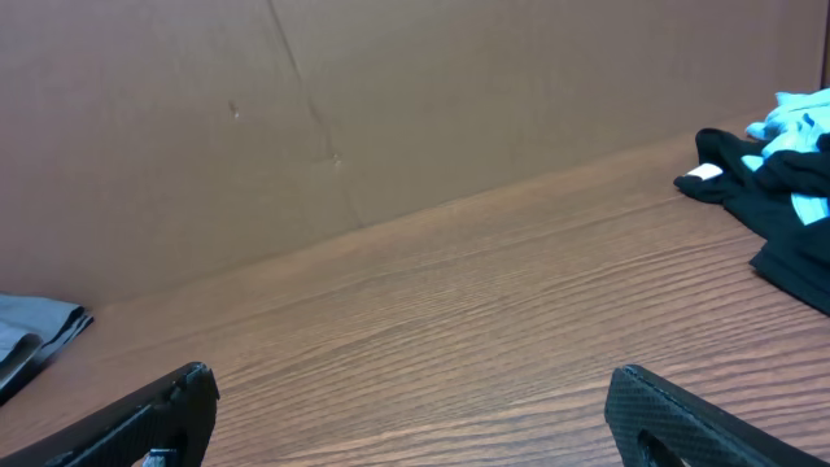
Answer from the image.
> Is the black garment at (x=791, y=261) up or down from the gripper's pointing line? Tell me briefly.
Go down.
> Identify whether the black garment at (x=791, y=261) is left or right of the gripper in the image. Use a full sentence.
In the photo, the black garment at (x=791, y=261) is found to the right of the gripper.
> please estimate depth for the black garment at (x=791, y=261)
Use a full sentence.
From the viewpoint of this photo, the black garment at (x=791, y=261) is 30.7 centimeters away.
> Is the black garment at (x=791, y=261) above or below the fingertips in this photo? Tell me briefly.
The black garment at (x=791, y=261) appears above the fingertips in the photo.
